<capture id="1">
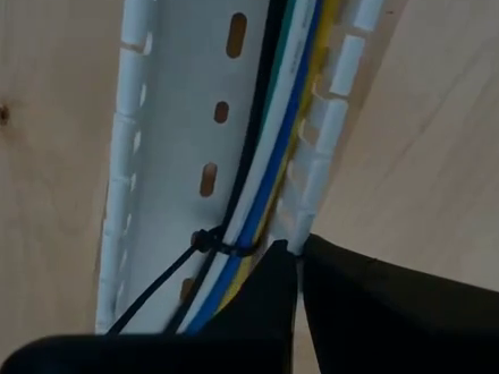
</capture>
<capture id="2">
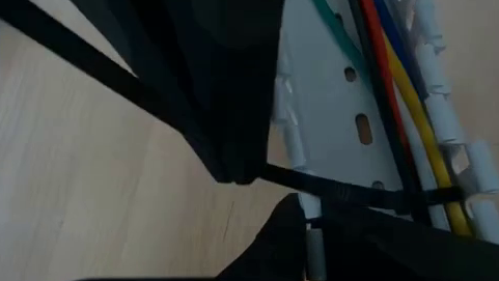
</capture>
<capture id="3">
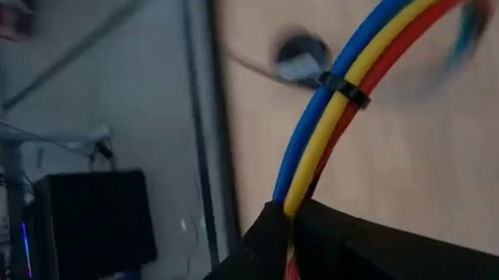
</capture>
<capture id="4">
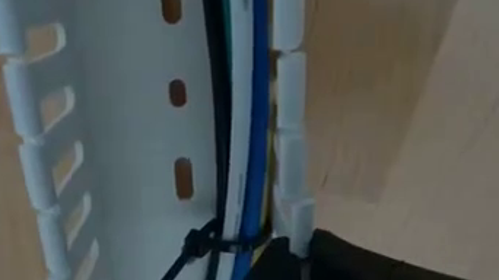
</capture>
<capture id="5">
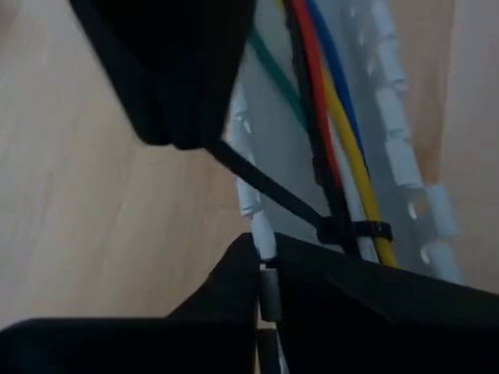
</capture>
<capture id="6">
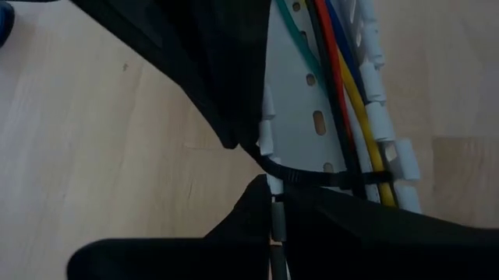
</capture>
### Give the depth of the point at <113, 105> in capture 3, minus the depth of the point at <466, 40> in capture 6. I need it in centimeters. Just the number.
229.1

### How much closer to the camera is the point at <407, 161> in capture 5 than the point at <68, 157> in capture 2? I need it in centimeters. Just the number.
9.6

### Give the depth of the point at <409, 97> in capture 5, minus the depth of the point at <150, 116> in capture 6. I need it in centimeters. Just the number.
-2.4

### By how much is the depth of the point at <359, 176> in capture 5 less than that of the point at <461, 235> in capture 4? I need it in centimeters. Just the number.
4.8

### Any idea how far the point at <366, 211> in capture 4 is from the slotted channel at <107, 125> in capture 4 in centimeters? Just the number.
8.3

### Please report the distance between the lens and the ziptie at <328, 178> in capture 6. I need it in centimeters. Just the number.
9.3

